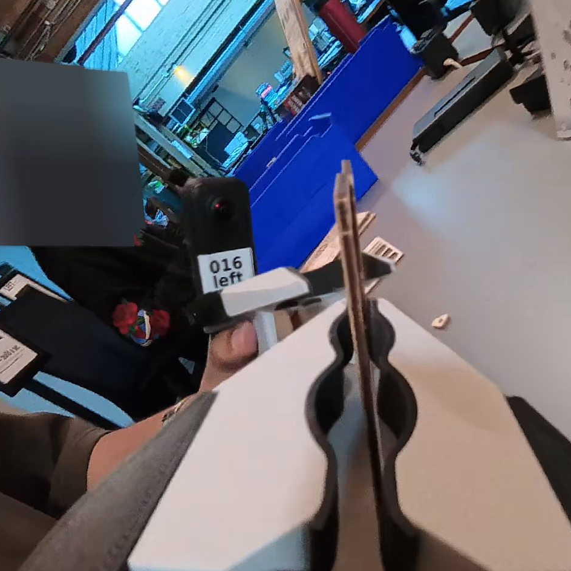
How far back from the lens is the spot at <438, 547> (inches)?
2.4 in
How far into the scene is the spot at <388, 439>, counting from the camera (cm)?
26.3 cm
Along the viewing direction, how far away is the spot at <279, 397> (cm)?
9.2 cm
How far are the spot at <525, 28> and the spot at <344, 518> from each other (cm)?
61.3 cm
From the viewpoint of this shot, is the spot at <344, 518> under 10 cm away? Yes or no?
no
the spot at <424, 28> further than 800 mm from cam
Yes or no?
yes
